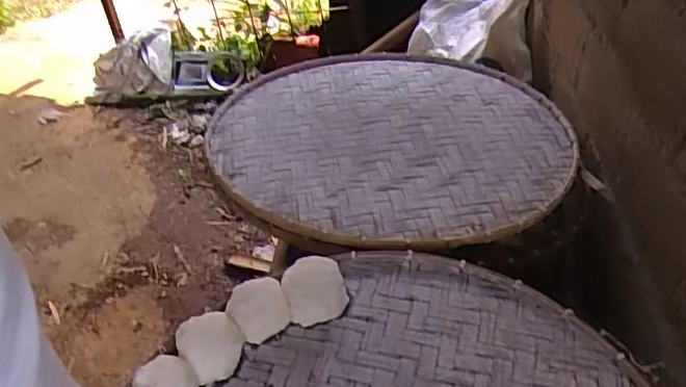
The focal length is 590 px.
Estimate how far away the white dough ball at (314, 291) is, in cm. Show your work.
Edges: (304, 257), (324, 322)
Real size ≈ 9.6 cm
Size in the image = sqrt((324 - 304)^2 + (322 - 257)^2) = 68 px
Depth = focal length * real size / size in the image = 590 * 9.6 / 68 = 83.3 cm
